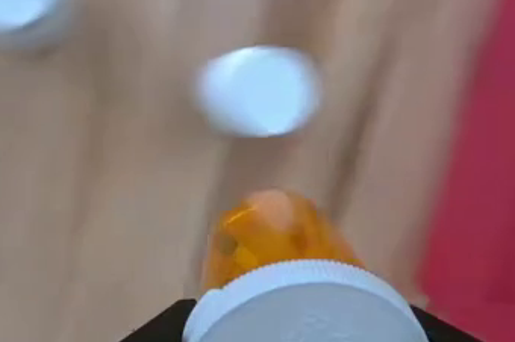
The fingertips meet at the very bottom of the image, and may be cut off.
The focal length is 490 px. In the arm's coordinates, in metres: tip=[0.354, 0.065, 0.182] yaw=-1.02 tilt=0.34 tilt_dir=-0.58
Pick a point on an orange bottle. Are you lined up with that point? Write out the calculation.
Orange bottle: at (279, 239)
Going straight down, the gripper lands at: (305, 330)
Error right in the image ≈ -0.005 m
Error up in the image ≈ 0.020 m
Image right, in the arm's axes = (cos(yaw), sin(yaw)) = (cos(-1.02), sin(-1.02)) = (0.523, -0.852)
Image up, in the arm's axes = (-sin(yaw), cos(yaw)) = (0.852, 0.523)
Move = error right * image right + error up * image up = -0.005 * (0.523, -0.852) + 0.020 * (0.852, 0.523) = (0.014, 0.015) m
New position = tip + move = (0.354, 0.065) + (0.014, 0.015) = (0.368, 0.080) m
Distance to move = sqrt(0.014^2 + 0.015^2) = 0.021 m
Lined up (within 0.02 m)? 0.021 >= 0.02, so no
